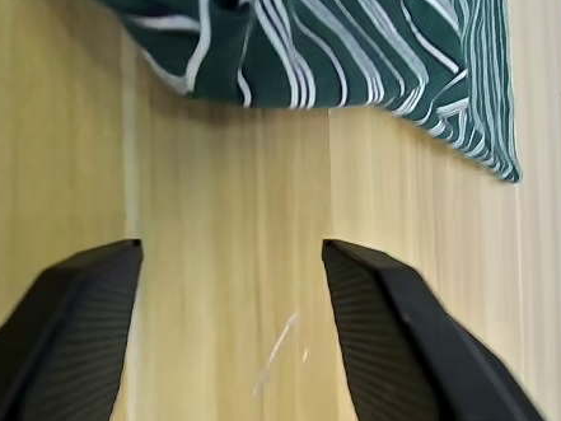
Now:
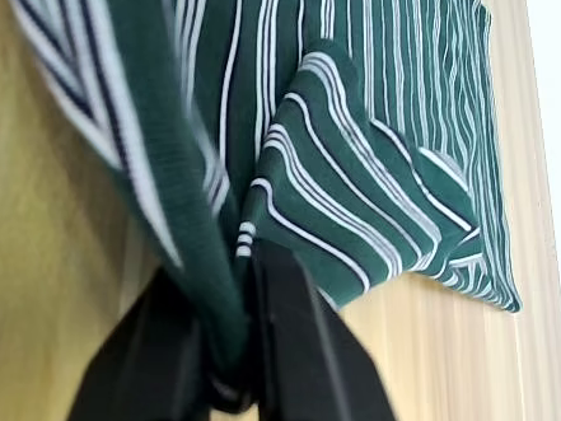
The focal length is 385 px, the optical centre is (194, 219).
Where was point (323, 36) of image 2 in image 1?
out of view
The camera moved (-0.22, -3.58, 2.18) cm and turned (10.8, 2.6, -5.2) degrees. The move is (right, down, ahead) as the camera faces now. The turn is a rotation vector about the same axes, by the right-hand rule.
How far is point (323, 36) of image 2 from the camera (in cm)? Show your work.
Same point in image 1: out of view, so can't triangulate
Estimated depth ≈ 16.9 cm
